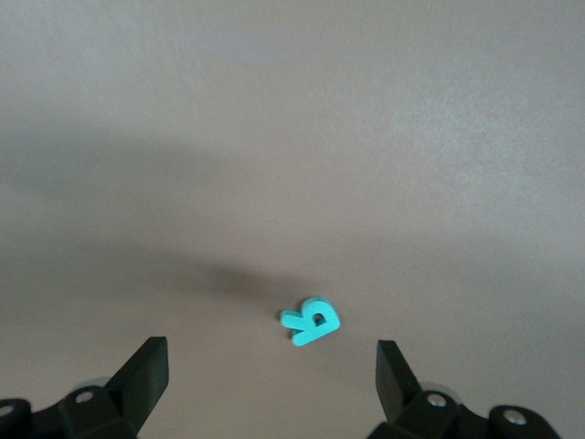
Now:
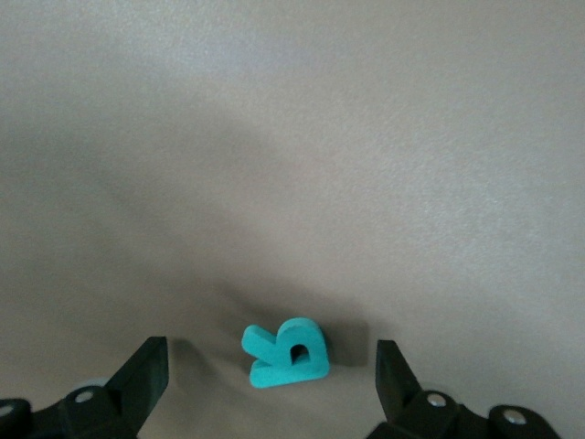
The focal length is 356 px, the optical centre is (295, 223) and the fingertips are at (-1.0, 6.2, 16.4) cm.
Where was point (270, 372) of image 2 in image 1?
[304, 335]
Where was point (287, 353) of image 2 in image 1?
[311, 321]
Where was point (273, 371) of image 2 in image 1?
[306, 334]
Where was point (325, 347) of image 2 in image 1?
[335, 311]
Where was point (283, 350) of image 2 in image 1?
[309, 320]
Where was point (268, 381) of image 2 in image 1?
[304, 340]
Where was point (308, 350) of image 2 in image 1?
[323, 315]
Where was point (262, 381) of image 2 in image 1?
[301, 341]
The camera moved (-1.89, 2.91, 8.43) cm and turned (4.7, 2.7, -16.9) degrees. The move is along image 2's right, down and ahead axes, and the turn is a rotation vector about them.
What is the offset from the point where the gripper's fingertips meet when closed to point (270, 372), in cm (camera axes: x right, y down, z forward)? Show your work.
In image 1: (304, 335)
Lens distortion: small, but the parallax is too slight for a reliable depth
Depth by eye ≈ 14.8 cm
Right of the camera = (x - centre x) * depth / focal length = (270 - 295) * 14.8 / 356 = -1.0 cm
Down from the camera = (y - centre y) * depth / focal length = (372 - 223) * 14.8 / 356 = 6.2 cm
Offset = (right, down, depth) - fingertips = (-1.0, 6.2, 14.8) - (-1.0, 6.2, 16.4) = (0.0, 0.0, -1.6) cm
If I closed now, would that point be between the fingertips? yes
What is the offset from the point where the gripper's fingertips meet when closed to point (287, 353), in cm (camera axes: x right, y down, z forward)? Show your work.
In image 1: (311, 321)
Lens distortion: small
Corrected for the turn = (311, 321) rotated by (-4.7, -2.7, 16.9) degrees = (260, 351)
Disparity in x = 260 - 287 = -27 px
Pixels from centre = 260 - 295 = -35 px
Depth = (focal length * move right - pixels from centre * move ahead) / disparity = (356 * (-1.89) - (-35) * 8.43) / (-27) = (-672.84 - (-295.05)) / (-27) = -377.79 / (-27) = 14.0 cm
Right of the camera = (x - centre x) * depth / focal length = (287 - 295) * 14.0 / 356 = -0.3 cm
Down from the camera = (y - centre y) * depth / focal length = (353 - 223) * 14.0 / 356 = 5.1 cm
Offset = (right, down, depth) - fingertips = (-0.3, 5.1, 14.0) - (-1.0, 6.2, 16.4) = (0.7, -1.1, -2.4) cm
If I closed now, would that point be between the fingertips? maybe
